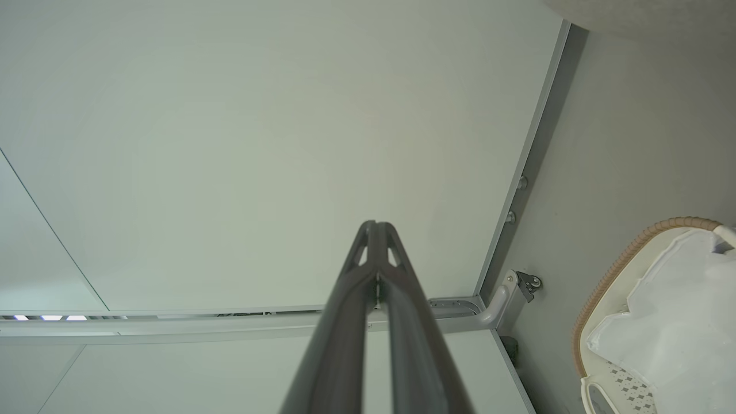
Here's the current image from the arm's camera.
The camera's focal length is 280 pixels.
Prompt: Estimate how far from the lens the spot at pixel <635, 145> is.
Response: It's 464 millimetres away.

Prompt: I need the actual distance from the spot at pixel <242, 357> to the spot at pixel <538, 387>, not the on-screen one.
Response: Roughly 776 millimetres.

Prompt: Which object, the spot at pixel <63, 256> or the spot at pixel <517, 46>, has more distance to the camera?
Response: The spot at pixel <63, 256> lies farther out.

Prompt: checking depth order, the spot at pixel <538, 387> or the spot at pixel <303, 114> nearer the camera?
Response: Should be the spot at pixel <303, 114>.

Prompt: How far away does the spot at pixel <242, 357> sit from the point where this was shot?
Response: Its depth is about 716 millimetres.

